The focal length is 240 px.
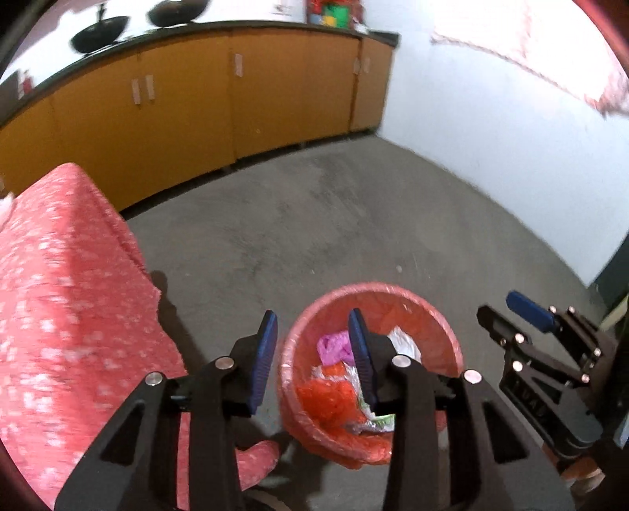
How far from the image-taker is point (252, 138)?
1.08 m

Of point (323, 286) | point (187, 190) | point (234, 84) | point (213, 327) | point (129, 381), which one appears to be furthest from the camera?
point (187, 190)

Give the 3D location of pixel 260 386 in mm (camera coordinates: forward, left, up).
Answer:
(76, 19, -47)

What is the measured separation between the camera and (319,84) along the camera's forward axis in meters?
1.08

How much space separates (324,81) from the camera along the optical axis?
1.08 m

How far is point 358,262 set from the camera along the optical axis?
0.81 metres

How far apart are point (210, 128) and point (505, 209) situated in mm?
1753

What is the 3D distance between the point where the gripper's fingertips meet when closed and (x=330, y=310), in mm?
258

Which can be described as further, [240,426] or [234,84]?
[234,84]

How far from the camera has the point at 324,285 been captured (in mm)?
737

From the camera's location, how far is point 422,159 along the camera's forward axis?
147.9 cm

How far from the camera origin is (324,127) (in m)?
1.32

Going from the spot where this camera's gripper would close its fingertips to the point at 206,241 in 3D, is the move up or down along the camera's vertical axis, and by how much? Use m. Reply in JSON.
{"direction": "up", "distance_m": 0.086}

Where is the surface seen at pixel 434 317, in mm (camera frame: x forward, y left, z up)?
(366, -204, -104)

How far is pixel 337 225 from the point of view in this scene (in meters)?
0.92

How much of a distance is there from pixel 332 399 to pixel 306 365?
0.08 m

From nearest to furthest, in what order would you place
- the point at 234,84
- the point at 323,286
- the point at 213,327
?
the point at 213,327
the point at 323,286
the point at 234,84

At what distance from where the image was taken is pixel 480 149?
1157mm

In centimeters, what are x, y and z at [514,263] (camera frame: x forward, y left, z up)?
(86.3, -95.2, -3.7)

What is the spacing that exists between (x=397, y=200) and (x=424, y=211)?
5.52 inches

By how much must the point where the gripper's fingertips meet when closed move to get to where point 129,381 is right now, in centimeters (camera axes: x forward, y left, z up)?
(1.2, 15.9, -7.4)

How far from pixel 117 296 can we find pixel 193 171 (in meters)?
0.92

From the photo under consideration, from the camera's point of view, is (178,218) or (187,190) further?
(187,190)

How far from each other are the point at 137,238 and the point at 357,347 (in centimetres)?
103.0

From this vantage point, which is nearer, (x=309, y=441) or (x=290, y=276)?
(x=309, y=441)

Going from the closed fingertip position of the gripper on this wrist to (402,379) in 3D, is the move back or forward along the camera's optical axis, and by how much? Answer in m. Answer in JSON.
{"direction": "back", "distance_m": 0.065}

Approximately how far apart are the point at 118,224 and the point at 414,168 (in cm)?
150.1
